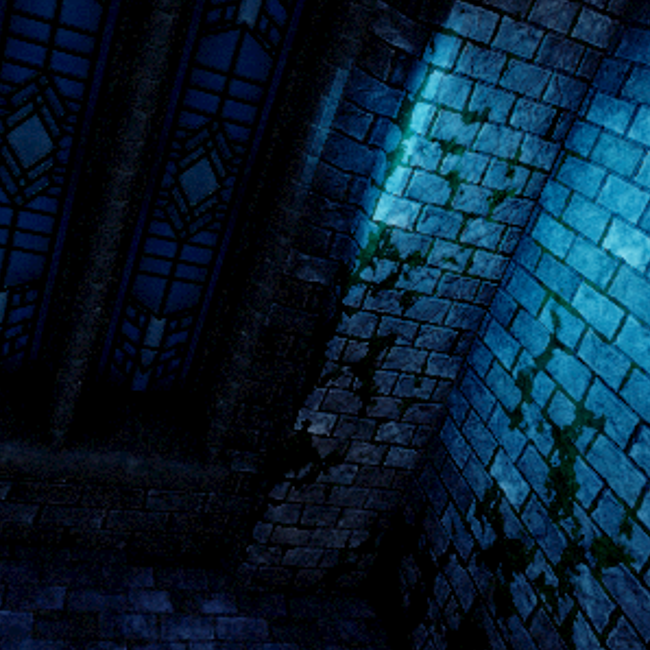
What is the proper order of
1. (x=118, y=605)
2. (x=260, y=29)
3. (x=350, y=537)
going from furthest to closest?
(x=350, y=537) → (x=118, y=605) → (x=260, y=29)

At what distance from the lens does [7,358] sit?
4518mm

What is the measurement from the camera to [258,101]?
13.4ft

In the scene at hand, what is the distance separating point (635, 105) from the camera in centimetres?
372

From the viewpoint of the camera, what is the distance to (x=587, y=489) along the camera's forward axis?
3.76 metres

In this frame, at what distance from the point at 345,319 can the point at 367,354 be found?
1.01 ft

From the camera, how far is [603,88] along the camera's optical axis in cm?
397

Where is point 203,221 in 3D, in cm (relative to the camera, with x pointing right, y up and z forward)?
(-78, 68, 438)

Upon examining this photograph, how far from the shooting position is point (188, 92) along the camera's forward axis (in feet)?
12.9

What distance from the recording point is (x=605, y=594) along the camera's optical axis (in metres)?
3.59

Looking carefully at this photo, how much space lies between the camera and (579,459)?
12.6 feet

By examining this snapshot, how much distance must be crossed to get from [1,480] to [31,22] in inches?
111

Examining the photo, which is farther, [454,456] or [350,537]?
[350,537]

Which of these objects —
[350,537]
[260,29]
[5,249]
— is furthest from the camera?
[350,537]

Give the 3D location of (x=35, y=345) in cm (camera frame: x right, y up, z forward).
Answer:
(-188, -11, 452)

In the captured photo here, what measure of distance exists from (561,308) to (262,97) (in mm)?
2148

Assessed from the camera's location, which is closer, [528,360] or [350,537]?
[528,360]

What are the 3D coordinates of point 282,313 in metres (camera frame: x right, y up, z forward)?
(-0.28, 0.11, 4.47)

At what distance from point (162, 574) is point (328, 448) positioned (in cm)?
149

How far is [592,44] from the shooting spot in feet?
12.4

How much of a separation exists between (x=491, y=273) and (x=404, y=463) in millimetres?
1485

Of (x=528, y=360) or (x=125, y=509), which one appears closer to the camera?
(x=528, y=360)

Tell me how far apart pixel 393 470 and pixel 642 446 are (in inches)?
74.7
